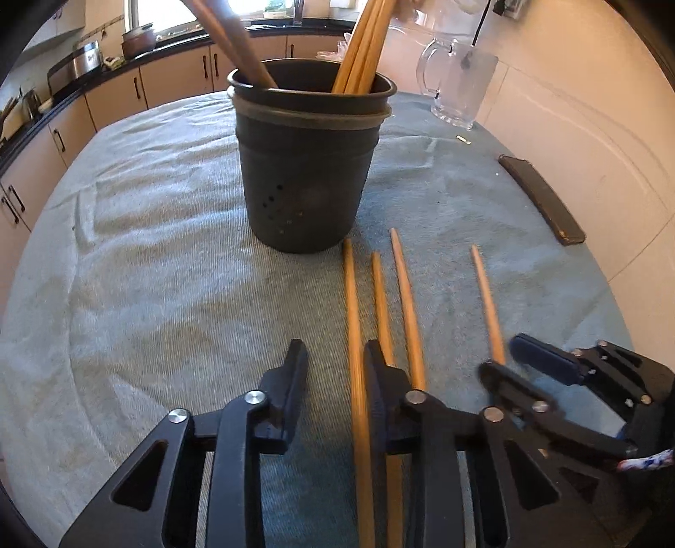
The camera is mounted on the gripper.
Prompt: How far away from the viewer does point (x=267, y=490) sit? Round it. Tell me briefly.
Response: Point (x=267, y=490) is at a depth of 0.09 m.

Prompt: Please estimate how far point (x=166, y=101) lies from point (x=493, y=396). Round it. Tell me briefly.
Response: The vector from point (x=166, y=101) to point (x=493, y=396) has a length of 1.54 m.

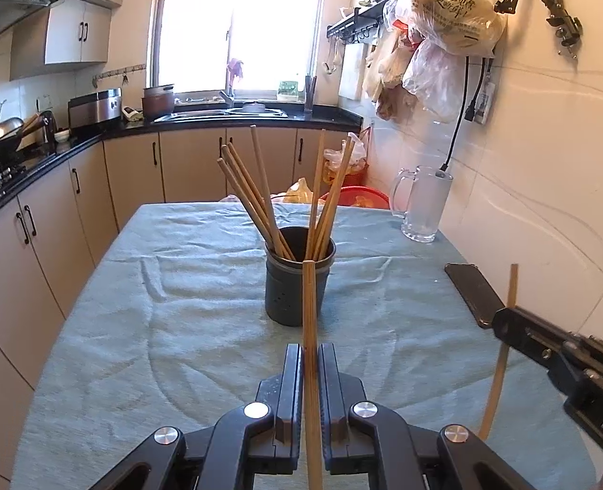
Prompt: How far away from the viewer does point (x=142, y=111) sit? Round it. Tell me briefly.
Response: Point (x=142, y=111) is at a depth of 1.59 m.

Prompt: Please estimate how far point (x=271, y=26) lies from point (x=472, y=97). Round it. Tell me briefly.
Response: The vector from point (x=271, y=26) to point (x=472, y=97) has a length of 1.66 m.

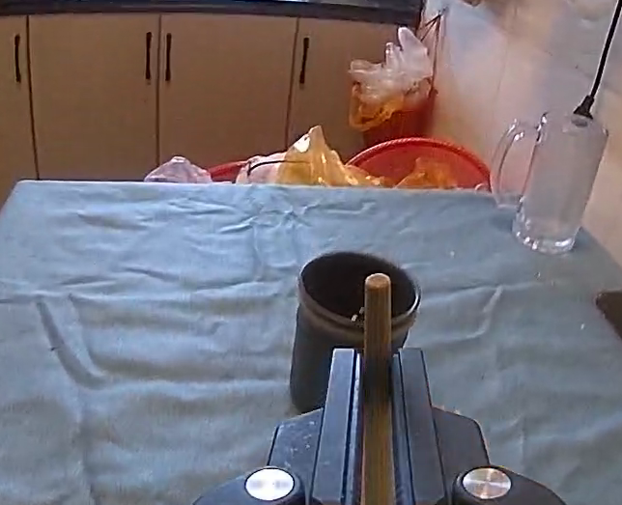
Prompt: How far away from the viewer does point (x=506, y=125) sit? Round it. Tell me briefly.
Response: Point (x=506, y=125) is at a depth of 1.12 m.

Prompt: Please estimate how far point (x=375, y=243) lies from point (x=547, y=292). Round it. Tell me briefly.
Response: The vector from point (x=375, y=243) to point (x=547, y=292) has a length of 0.19 m.

